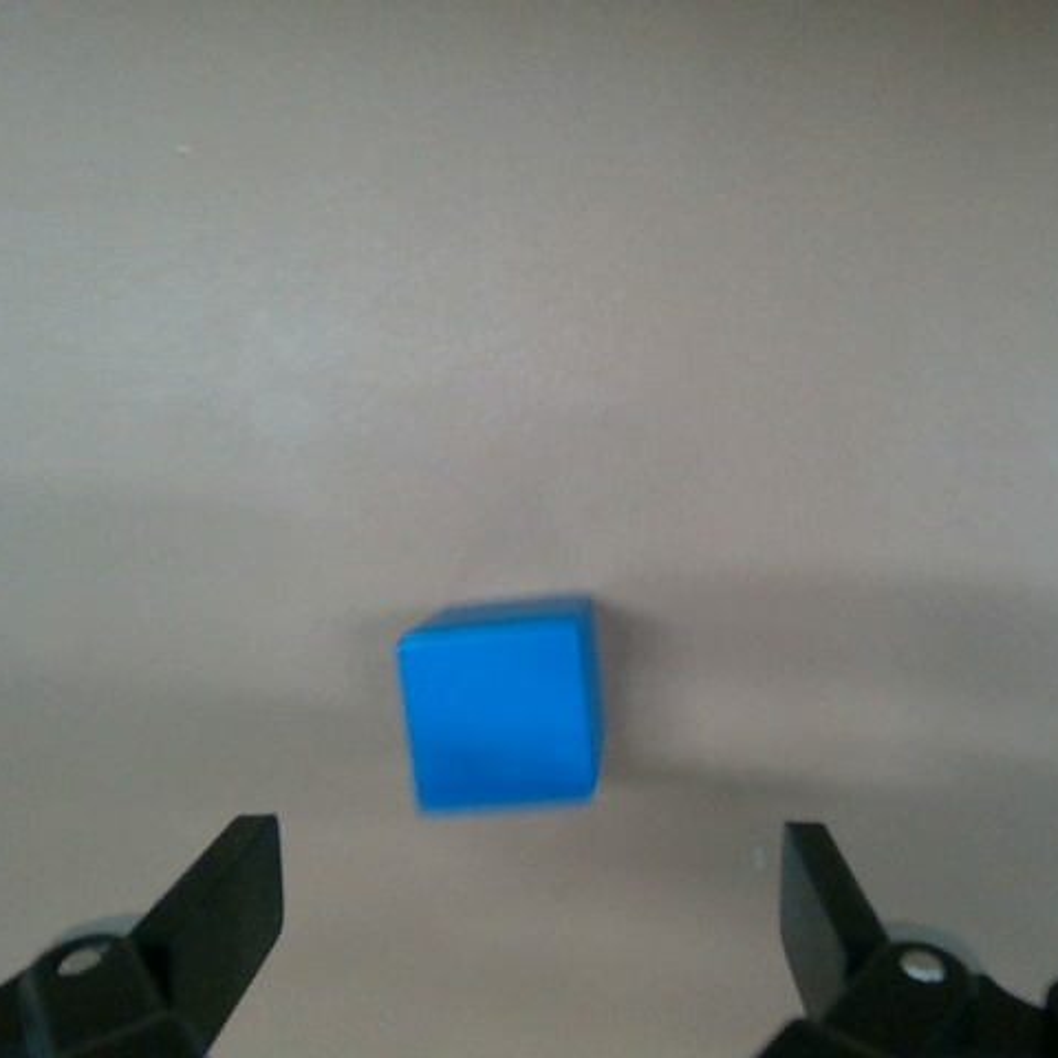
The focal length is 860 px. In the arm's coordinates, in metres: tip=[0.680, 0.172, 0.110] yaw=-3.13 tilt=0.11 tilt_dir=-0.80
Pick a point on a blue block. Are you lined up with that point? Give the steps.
Blue block: pixel (499, 682)
Spot straight below the gripper: (570, 749)
Error right in the picture ~ -0.019 m
Error up in the picture ~ 0.018 m
Picture right, in the arm's axes = (cos(yaw), sin(yaw)) = (cos(-3.13), sin(-3.13)) = (-1.000, -0.012)
Picture up, in the arm's axes = (-sin(yaw), cos(yaw)) = (0.012, -1.000)
Move = error right * picture right + error up * picture up = -0.019 * (-1.000, -0.012) + 0.018 * (0.012, -1.000) = (0.019, -0.018) m
New position = tip + move = (0.680, 0.172) + (0.019, -0.018) = (0.699, 0.154) m
Distance to move = sqrt(0.019**2 + (-0.018)**2) = 0.026 m
Lined up (within 0.02 m)? 0.026 >= 0.02, so no
